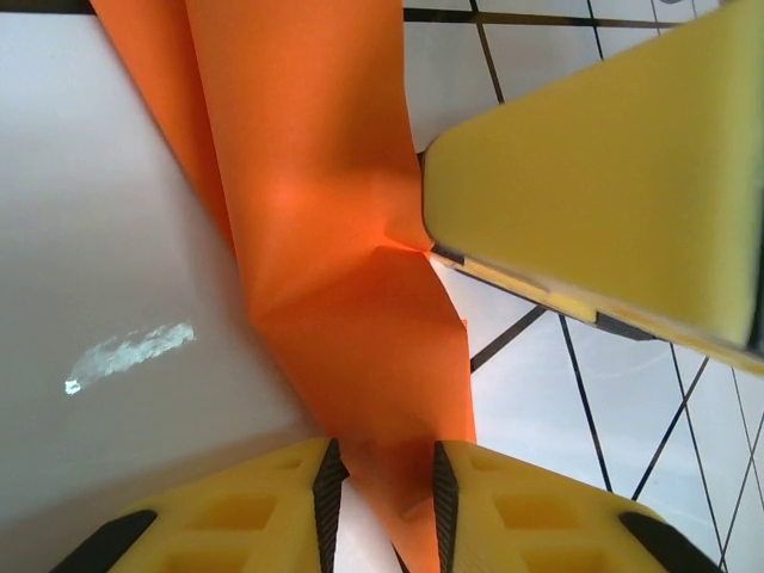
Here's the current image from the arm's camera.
forward distance from the jaw tips along the gripper's pointing direction to the orange paper located at <275, 98>	0.022 m
the orange paper located at <275, 98> left/right of gripper	left
